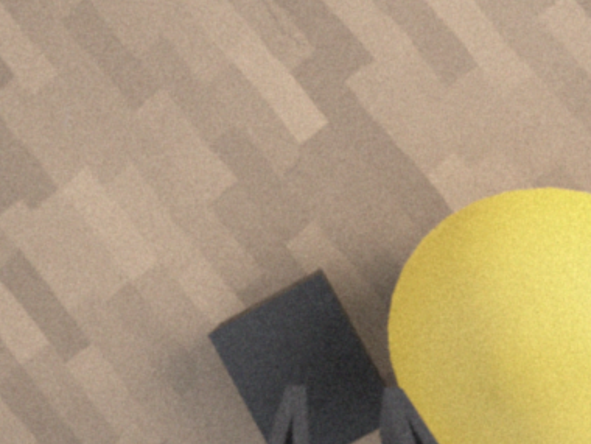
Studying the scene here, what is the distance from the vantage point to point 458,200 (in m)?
0.15

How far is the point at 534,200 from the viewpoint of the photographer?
0.11 m

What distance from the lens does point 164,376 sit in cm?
15.6

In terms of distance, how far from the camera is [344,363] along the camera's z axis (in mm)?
137

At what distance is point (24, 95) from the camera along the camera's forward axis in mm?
157

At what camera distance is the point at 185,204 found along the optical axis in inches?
6.11

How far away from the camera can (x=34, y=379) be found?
0.517ft

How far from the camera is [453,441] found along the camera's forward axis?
110mm

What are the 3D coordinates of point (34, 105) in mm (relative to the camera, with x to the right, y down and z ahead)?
(-65, -29, 157)

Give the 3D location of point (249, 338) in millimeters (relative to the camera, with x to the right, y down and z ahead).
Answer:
(-10, 25, 138)

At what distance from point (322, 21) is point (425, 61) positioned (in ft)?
0.09
